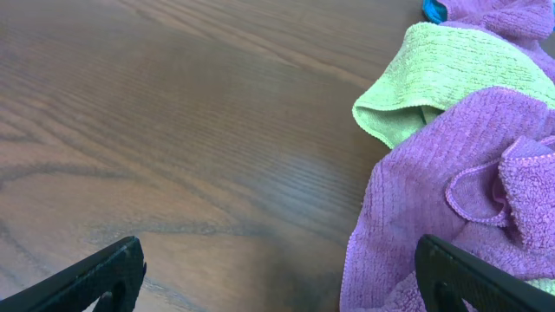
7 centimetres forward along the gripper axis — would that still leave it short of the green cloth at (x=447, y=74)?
yes

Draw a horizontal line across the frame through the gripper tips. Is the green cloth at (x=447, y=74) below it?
no

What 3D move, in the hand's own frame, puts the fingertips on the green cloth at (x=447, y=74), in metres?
right by 0.138 metres, then up by 0.037 metres, then forward by 0.161 metres

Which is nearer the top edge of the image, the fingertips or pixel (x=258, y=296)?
the fingertips

